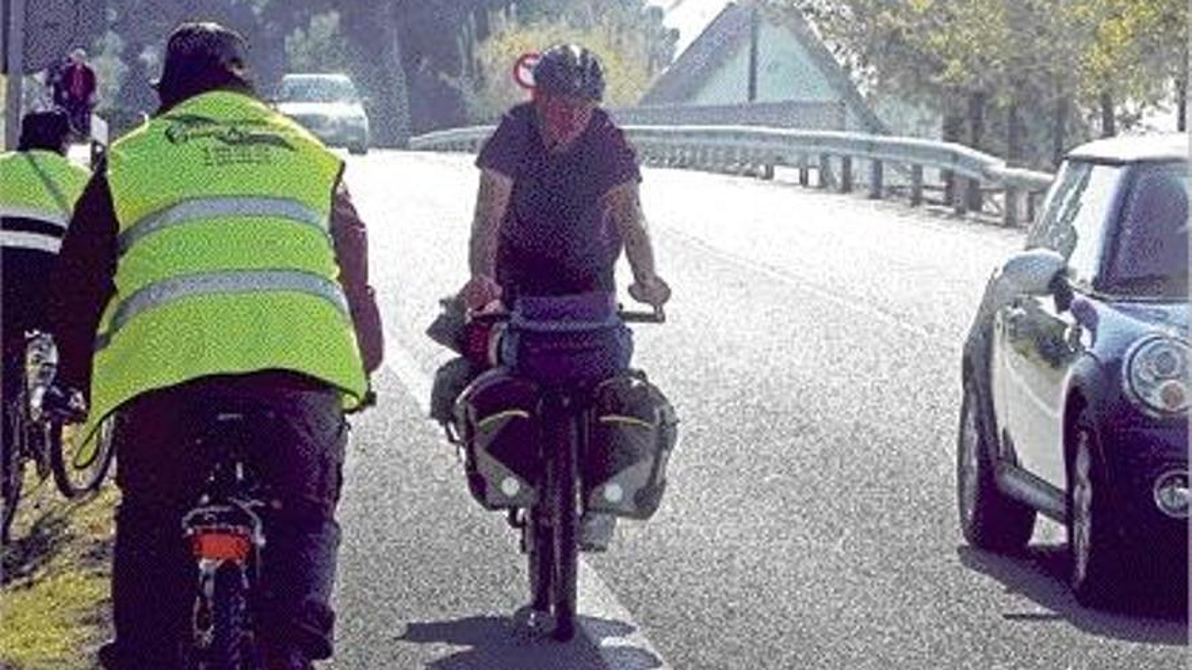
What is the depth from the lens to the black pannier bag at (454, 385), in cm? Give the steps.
Edge pixels: (466, 358), (430, 417)
Actual span parallel to the image plane ≈ 22.9 cm
Span in the image = √((466 − 430)² + (417 − 358)²) = 69 px
Focal length ≈ 3490 px
Depth = focal length × actual span ÷ span in the image = 3490 × 22.9 ÷ 69 = 1158.3 cm
